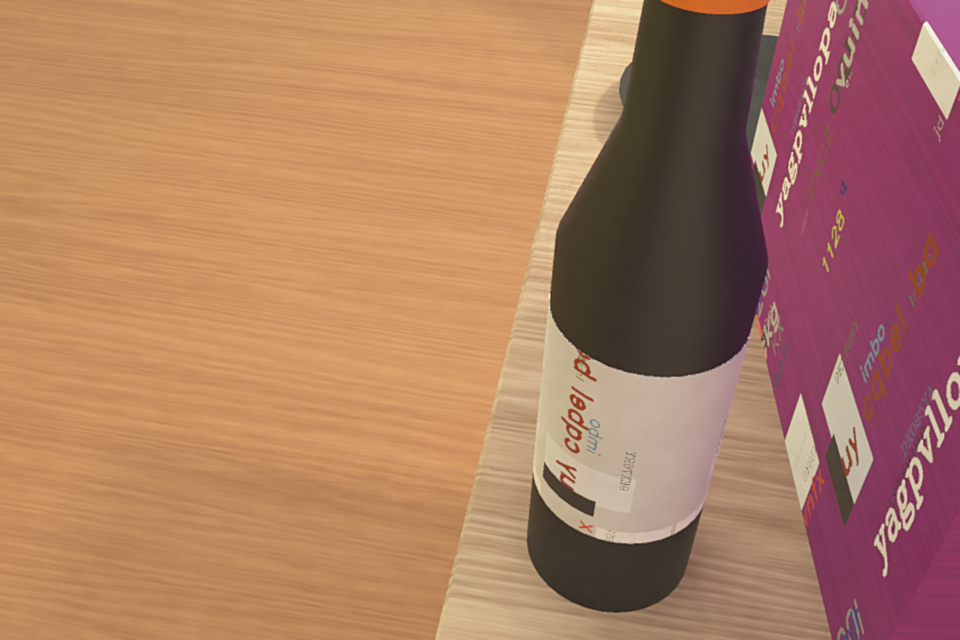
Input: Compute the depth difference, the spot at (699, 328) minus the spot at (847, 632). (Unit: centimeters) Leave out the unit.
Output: -6.5
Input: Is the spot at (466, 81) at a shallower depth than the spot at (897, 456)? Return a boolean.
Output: false
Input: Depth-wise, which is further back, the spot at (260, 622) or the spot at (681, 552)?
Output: spot at (260, 622)
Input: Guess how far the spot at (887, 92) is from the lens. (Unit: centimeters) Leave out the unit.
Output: 32.9
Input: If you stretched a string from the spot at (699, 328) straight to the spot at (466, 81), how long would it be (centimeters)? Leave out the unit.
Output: 189.3
